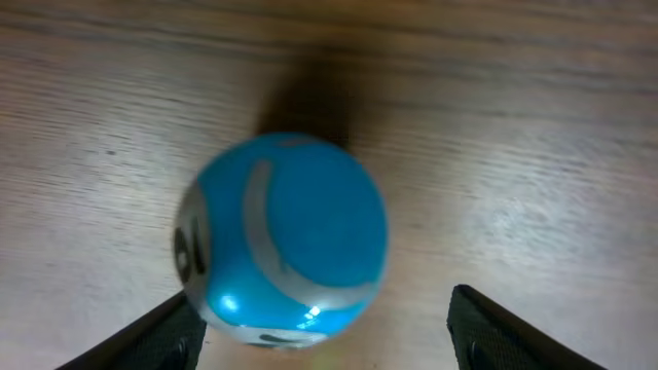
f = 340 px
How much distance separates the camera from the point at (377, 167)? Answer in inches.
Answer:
4.6 inches
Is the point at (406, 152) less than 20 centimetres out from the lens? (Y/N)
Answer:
Y
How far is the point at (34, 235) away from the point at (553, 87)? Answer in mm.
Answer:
217 millimetres
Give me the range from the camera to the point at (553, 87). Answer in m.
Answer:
0.096 metres
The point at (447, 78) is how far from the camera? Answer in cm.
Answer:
9.7 centimetres
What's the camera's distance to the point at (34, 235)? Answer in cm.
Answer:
15.3 centimetres
